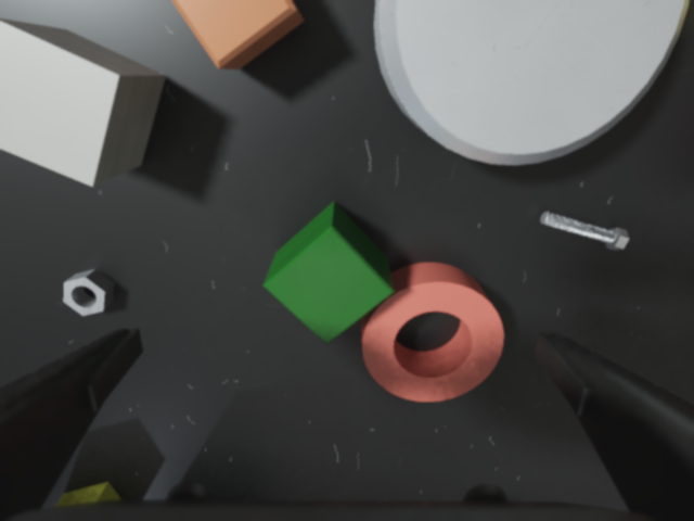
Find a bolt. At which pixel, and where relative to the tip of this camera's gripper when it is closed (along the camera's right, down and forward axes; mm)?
(605, 236), offset (104, -31, 57)

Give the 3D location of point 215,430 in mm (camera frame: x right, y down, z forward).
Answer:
(-66, 85, 219)

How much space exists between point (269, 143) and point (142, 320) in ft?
0.32

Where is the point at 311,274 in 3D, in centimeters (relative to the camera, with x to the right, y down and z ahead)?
(-1.2, 0.5, 15.0)

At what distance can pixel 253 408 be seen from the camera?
0.21 meters

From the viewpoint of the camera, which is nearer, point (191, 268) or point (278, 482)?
point (191, 268)

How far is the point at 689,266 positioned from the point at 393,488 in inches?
6.96

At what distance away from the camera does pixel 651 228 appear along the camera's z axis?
17.9 cm

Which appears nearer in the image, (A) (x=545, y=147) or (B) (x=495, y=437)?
(A) (x=545, y=147)

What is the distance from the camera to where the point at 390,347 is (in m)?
0.18

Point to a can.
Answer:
(522, 70)

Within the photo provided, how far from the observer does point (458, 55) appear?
0.12 m

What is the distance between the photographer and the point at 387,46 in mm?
123

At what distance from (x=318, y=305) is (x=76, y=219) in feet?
0.35

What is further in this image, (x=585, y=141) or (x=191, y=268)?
(x=191, y=268)

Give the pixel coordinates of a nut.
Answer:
(82,299)

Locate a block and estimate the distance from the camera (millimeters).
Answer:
[330, 274], 150 millimeters

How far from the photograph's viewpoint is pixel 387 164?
0.552ft

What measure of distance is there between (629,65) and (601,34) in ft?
0.04

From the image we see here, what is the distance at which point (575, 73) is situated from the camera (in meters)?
0.12

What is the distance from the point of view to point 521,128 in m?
0.13

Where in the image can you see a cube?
(73, 102)
